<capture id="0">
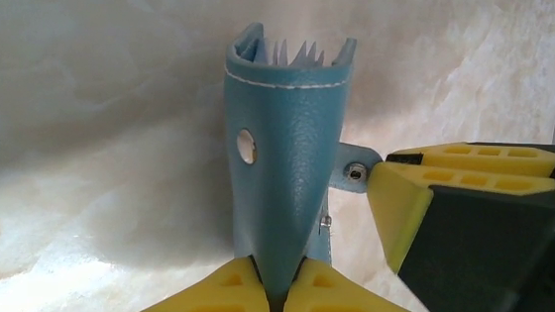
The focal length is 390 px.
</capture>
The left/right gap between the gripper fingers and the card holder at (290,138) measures 2 mm right.
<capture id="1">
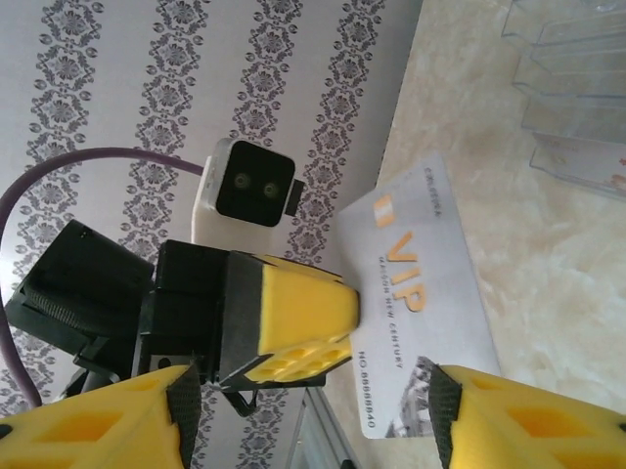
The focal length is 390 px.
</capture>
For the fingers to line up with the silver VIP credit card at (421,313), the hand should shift 36 mm right.
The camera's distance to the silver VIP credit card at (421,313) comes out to 130 mm.
